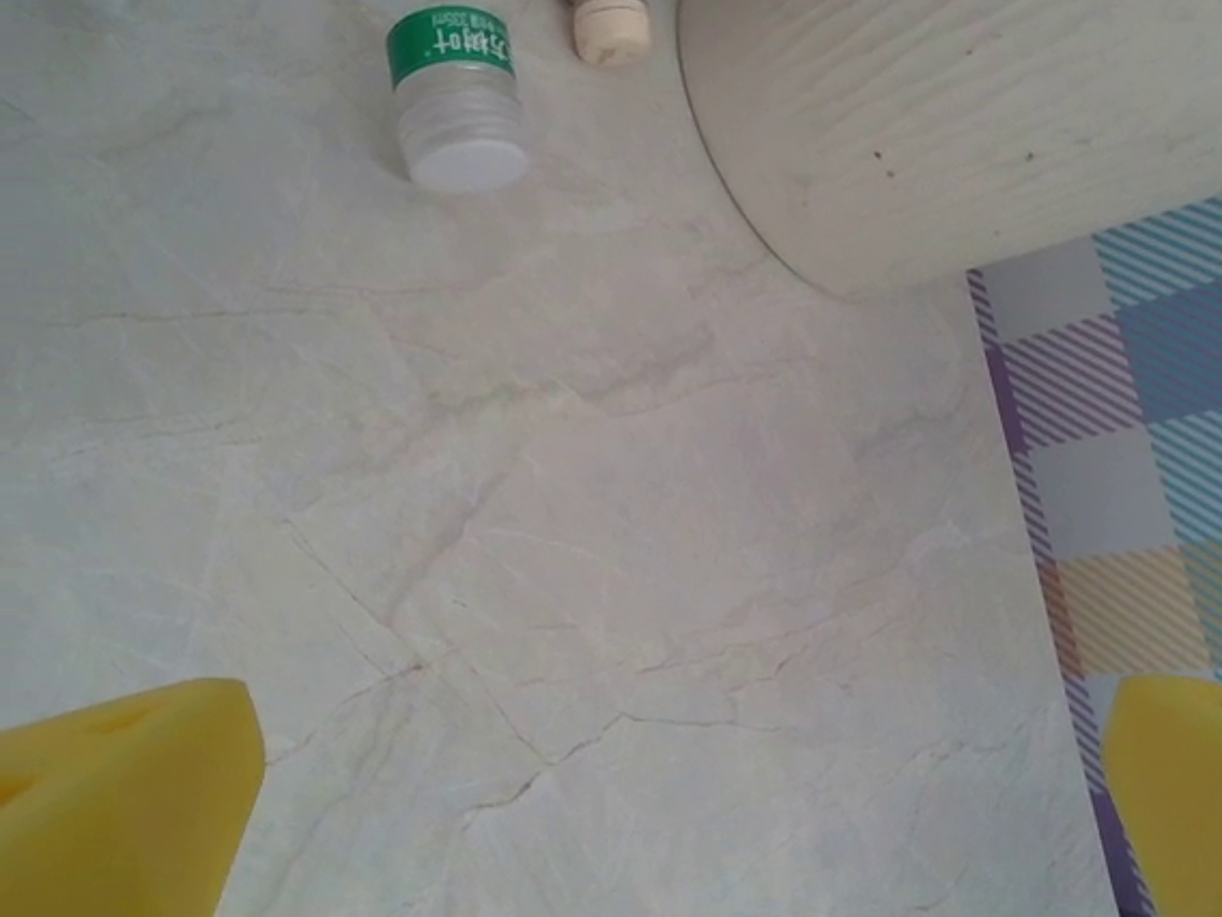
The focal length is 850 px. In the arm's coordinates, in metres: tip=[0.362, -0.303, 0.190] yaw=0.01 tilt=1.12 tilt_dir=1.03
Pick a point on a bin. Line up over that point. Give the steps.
Bin: at (967, 78)
Where the gripper would land: (158, 754)
Offset right in the image ≈ 0.194 m
Offset up in the image ≈ 0.250 m
Image right, in the arm's axes = (cos(yaw), sin(yaw)) = (cos(0.01), sin(0.01)) = (1.000, 0.010)
Image up, in the arm's axes = (-sin(yaw), cos(yaw)) = (-0.010, 1.000)
Move = offset right * image right + offset up * image up = 0.194 * (1.000, 0.010) + 0.250 * (-0.010, 1.000) = (0.192, 0.252) m
Target = tip + move = (0.362, -0.303) + (0.192, 0.252) = (0.554, -0.051) m
Distance to move = sqrt(0.192^2 + 0.252^2) = 0.317 m
Lined up to begin with (within 0.02 m)? 0.317 >= 0.02, so no
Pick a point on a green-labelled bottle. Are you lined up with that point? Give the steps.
Green-labelled bottle: at (455, 67)
Where the gripper would land: (158, 754)
Offset right in the image ≈ 0.023 m
Offset up in the image ≈ 0.195 m
Image right, in the arm's axes = (cos(yaw), sin(yaw)) = (cos(0.01), sin(0.01)) = (1.000, 0.010)
Image up, in the arm's axes = (-sin(yaw), cos(yaw)) = (-0.010, 1.000)
Move = offset right * image right + offset up * image up = 0.023 * (1.000, 0.010) + 0.195 * (-0.010, 1.000) = (0.021, 0.195) m
Target = tip + move = (0.362, -0.303) + (0.021, 0.195) = (0.383, -0.108) m
Distance to move = sqrt(0.021^2 + 0.195^2) = 0.196 m
Lined up (within 0.02 m)? 0.196 >= 0.02, so no
